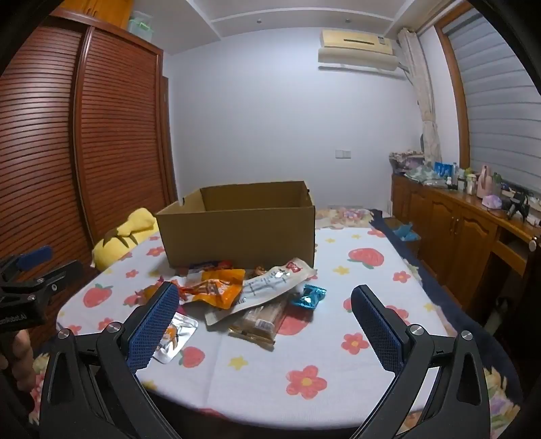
* **shallower of the spot at <415, 225> and the spot at <243, 57>:** the spot at <415, 225>
* **range to the spot at <299, 58>:** 160 cm
* **depth to the spot at <232, 377>:** 18 cm
